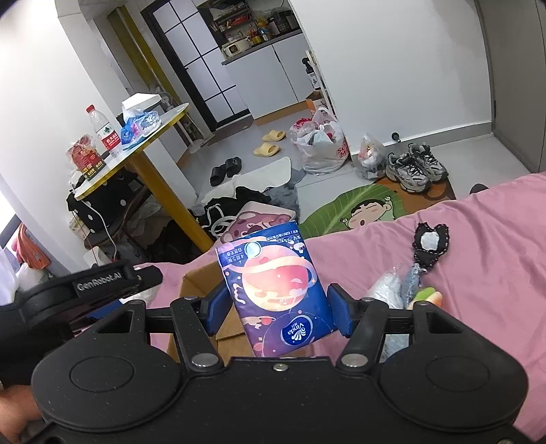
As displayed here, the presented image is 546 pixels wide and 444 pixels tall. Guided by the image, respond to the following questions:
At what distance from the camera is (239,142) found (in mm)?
2317

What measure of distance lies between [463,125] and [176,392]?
1.54m

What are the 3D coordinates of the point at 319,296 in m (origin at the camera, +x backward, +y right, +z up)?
(-0.123, 0.020, -0.035)

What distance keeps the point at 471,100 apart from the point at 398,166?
63.4cm

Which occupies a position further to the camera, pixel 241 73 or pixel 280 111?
pixel 280 111

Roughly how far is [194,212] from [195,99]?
6.383ft

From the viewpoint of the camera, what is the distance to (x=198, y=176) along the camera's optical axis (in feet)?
7.05

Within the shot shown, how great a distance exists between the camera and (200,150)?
271.0cm

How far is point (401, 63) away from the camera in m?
0.90

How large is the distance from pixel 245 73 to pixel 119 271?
7.851ft

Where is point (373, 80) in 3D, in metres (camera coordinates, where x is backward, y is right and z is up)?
(-0.991, 0.433, 0.673)

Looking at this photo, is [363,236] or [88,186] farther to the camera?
[88,186]

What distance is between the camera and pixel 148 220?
1480 millimetres

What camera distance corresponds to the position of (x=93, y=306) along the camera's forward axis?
121 millimetres

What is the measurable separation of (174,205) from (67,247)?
87.5 cm

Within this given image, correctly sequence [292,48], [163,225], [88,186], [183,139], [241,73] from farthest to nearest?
[183,139], [241,73], [292,48], [163,225], [88,186]

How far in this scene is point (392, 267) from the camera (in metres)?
0.33

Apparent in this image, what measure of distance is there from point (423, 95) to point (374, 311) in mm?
1310

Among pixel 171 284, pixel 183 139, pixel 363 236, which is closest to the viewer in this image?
pixel 363 236

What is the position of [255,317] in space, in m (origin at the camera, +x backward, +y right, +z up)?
(-0.116, -0.012, -0.044)

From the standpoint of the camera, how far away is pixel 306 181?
139.0 centimetres

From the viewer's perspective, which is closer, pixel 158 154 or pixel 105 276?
pixel 105 276

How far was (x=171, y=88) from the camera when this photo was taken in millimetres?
2537
